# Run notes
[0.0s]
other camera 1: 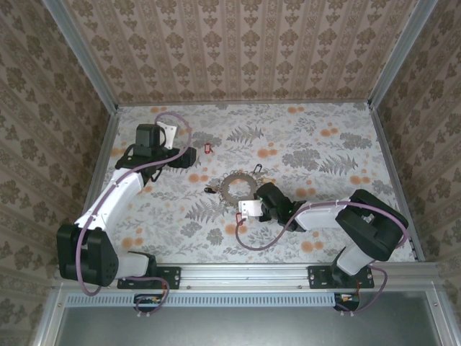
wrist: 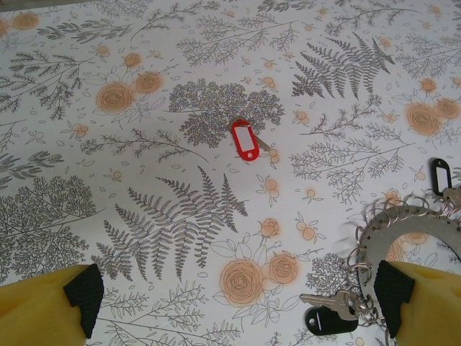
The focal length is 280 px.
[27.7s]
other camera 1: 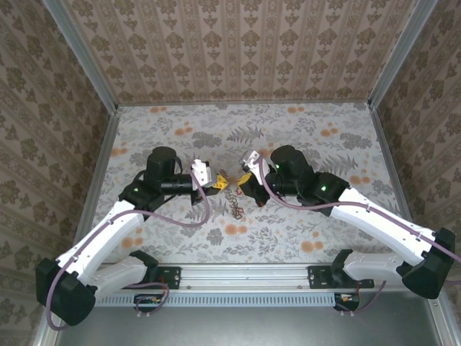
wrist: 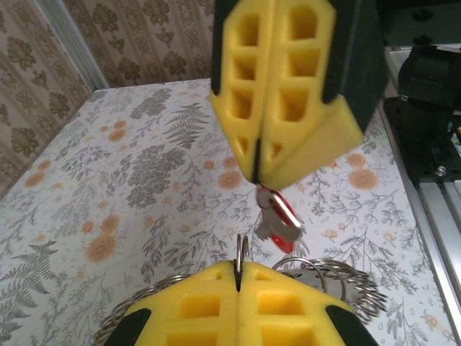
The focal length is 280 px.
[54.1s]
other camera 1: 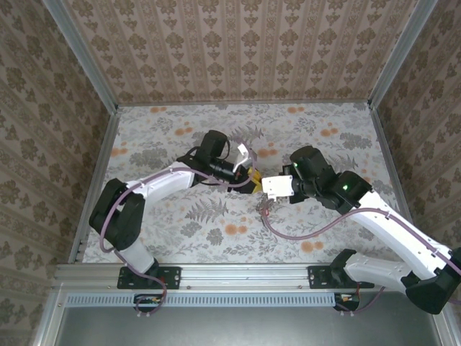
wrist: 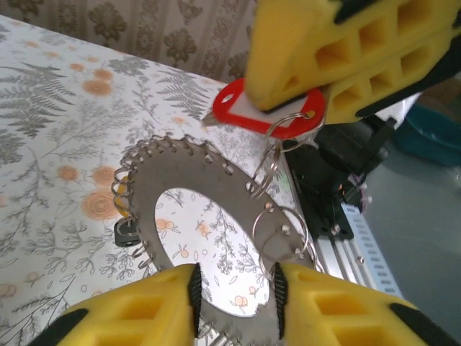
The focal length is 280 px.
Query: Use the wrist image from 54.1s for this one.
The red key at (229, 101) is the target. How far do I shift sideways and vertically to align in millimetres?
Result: left 3, up 49
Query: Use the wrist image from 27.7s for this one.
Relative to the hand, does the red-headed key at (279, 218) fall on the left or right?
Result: right
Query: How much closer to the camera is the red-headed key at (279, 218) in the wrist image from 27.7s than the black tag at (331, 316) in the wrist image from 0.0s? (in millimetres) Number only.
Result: 136
